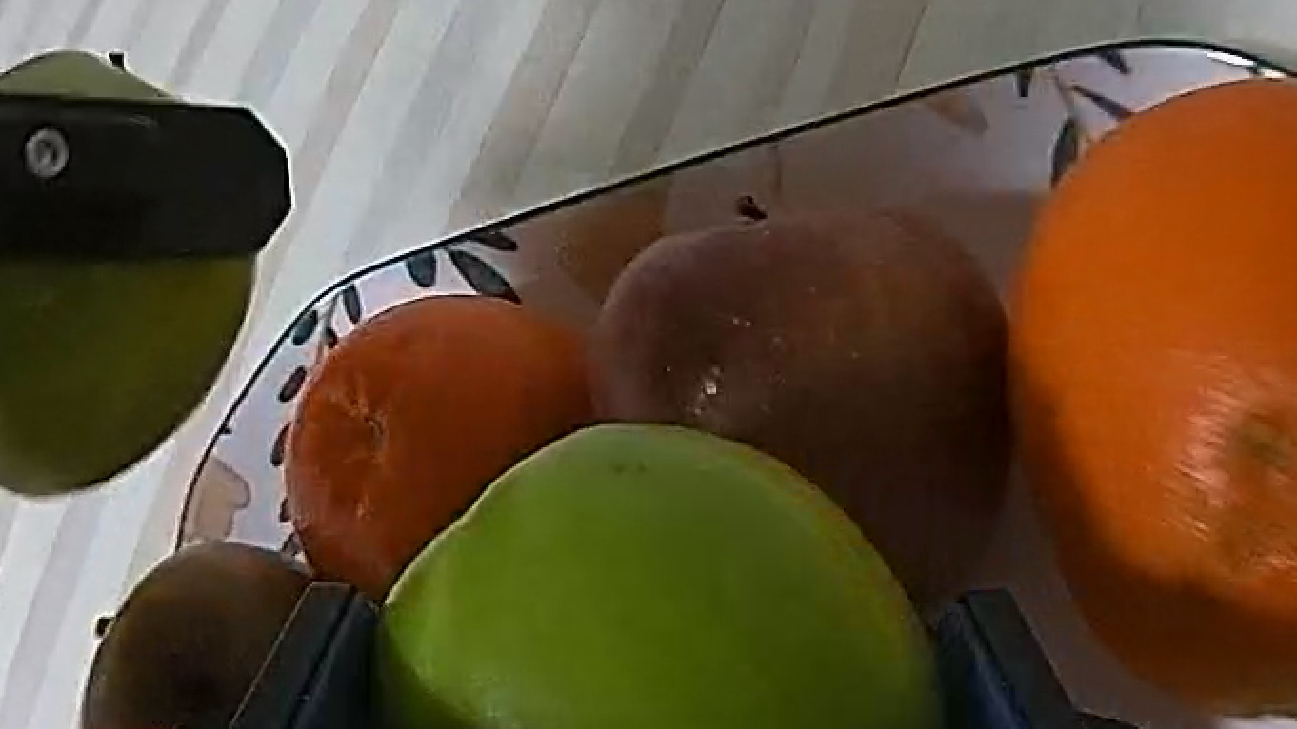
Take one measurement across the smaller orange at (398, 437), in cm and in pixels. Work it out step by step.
True span ~ 5.9 cm
Opposite edges: (294, 526), (541, 316)
Apparent span = sqrt((541 - 294)**2 + (526 - 316)**2) = 324 px
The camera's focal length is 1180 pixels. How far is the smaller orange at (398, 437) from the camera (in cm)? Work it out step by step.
Distance = focal length * true span / apparent span = 1180 * 5.9 / 324 = 21.5 cm
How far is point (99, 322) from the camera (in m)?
0.141
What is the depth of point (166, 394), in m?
0.151
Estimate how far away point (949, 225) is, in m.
0.208
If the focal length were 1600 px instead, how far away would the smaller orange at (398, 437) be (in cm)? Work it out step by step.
Distance = focal length * true span / apparent span = 1600 * 5.9 / 324 = 29.1 cm
